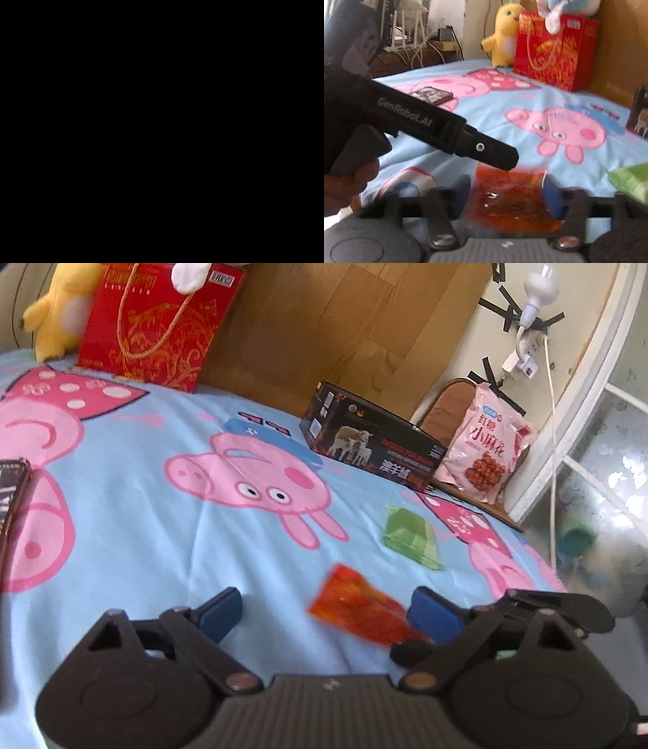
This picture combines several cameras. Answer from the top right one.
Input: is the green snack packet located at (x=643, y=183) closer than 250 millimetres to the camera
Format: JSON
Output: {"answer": true}
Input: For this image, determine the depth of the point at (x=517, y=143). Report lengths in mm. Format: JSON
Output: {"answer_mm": 252}
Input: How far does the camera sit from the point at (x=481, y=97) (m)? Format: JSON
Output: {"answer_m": 0.390}
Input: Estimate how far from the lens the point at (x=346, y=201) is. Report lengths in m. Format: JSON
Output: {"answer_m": 0.136}
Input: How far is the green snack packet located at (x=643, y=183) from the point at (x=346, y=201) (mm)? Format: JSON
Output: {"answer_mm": 263}
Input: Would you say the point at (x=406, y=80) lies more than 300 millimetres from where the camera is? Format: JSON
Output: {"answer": true}
